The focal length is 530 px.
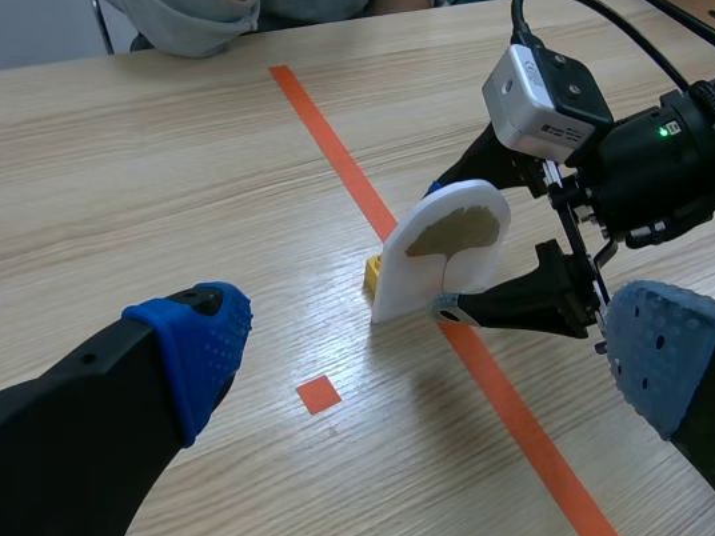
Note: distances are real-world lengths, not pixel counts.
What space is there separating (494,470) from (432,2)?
0.586 meters

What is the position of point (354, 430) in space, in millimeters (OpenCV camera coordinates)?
(-2, 92, 296)

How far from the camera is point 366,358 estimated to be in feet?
1.068

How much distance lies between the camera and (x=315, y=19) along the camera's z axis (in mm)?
619

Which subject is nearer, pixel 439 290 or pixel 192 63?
pixel 439 290

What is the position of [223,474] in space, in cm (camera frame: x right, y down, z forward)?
(-7.0, 10.9, 27.7)

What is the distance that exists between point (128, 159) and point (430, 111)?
265mm

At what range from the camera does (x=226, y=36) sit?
49.1cm

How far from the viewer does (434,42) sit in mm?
574

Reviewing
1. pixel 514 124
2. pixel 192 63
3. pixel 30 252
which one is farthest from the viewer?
pixel 192 63

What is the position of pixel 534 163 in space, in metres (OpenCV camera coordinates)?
(0.096, -0.057, 0.281)

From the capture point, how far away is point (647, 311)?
0.099 m

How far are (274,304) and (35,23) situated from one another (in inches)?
35.50

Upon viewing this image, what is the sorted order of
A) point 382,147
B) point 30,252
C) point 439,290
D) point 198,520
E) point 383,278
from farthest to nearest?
point 382,147 → point 30,252 → point 439,290 → point 383,278 → point 198,520

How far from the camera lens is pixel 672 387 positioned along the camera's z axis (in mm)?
91

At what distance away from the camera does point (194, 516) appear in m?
0.263

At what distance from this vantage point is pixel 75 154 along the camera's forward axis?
417 millimetres

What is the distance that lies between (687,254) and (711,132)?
0.216 meters

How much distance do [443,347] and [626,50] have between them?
490 mm

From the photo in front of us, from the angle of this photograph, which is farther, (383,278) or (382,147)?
(382,147)

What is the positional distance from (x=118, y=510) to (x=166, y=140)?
1.303 ft

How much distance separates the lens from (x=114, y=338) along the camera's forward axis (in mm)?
89
